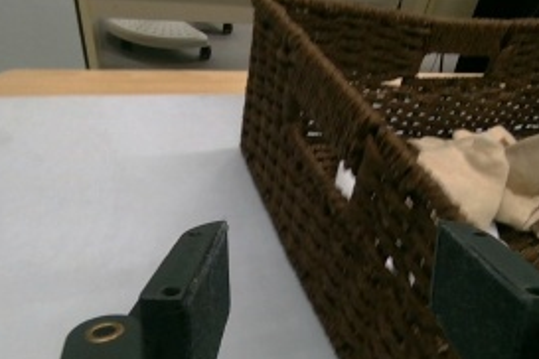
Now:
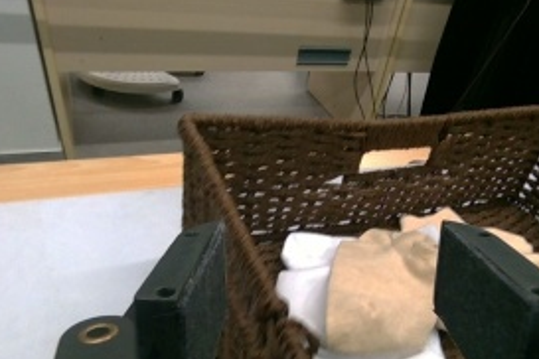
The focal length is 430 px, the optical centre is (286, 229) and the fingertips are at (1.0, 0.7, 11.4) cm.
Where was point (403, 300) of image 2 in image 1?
[465, 188]
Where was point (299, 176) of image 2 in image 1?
[360, 73]
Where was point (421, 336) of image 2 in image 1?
[483, 222]
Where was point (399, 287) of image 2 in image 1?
[460, 177]
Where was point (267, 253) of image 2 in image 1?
[322, 151]
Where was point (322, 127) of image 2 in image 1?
[389, 18]
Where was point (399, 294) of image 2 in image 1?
[461, 183]
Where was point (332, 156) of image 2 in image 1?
[394, 54]
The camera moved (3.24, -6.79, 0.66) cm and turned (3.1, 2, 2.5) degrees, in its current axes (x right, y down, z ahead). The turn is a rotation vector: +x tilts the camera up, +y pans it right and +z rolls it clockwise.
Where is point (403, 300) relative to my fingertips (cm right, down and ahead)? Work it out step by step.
Match in image 1: (465, 188)
Lens distortion: small
With the camera's turn undone = (465, 188) rotated by (-3.1, -2, -2.5) degrees = (446, 204)
Parallax in y = 204 − 300 = -96 px
Pixels from centre = 204 − 229 = -25 px
Depth = (focal length × move down − pixels from centre × move ahead) ÷ parallax = (430 × (-6.79) − (-25) × 0.66) ÷ (-96) = (-2919.7 − (-16.5)) ÷ (-96) = -2903.2 ÷ (-96) = 30.2 cm
Right of the camera = (x − centre x) × depth ÷ focal length = (403 − 286) × 30.2 ÷ 430 = 8.2 cm
Down from the camera = (y − centre y) × depth ÷ focal length = (300 − 229) × 30.2 ÷ 430 = 5.0 cm
Offset = (right, down, depth) − fingertips = (8.2, 5.0, 30.2) − (1.0, 0.7, 11.4) = (7.2, 4.3, 18.8) cm
Would the fingertips close on that exact spot? no
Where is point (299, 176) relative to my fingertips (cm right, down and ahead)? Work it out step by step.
Match in image 1: (360, 73)
Lens distortion: small
With the camera's turn undone = (360, 73) rotated by (-3.1, -2, -2.5) degrees = (337, 97)
Parallax in y = 97 − 176 = -79 px
Pixels from centre = 97 − 229 = -132 px
Depth = (focal length × move down − pixels from centre × move ahead) ÷ parallax = (430 × (-6.79) − (-132) × 0.66) ÷ (-79) = (-2919.7 − (-87.12)) ÷ (-79) = -2832.58 ÷ (-79) = 35.9 cm
Right of the camera = (x − centre x) × depth ÷ focal length = (299 − 286) × 35.9 ÷ 430 = 1.1 cm
Down from the camera = (y − centre y) × depth ÷ focal length = (176 − 229) × 35.9 ÷ 430 = -4.4 cm
Offset = (right, down, depth) − fingertips = (1.1, -4.4, 35.9) − (1.0, 0.7, 11.4) = (0.1, -5.1, 24.5) cm
Would the fingertips close on that exact spot? no
